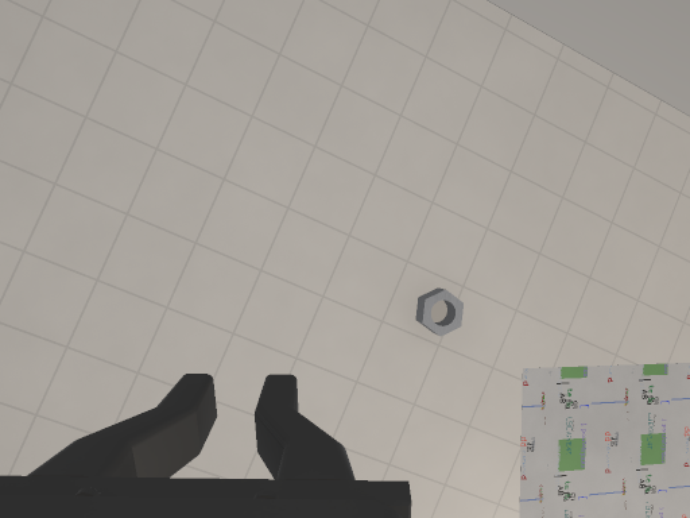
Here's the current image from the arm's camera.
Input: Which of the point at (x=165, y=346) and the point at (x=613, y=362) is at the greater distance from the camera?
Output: The point at (x=613, y=362).
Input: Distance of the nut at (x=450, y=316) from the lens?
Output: 38.1 centimetres.
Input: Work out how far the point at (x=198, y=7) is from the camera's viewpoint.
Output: 35.0 centimetres.
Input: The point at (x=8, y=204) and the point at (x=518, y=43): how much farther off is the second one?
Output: 6.3 centimetres.
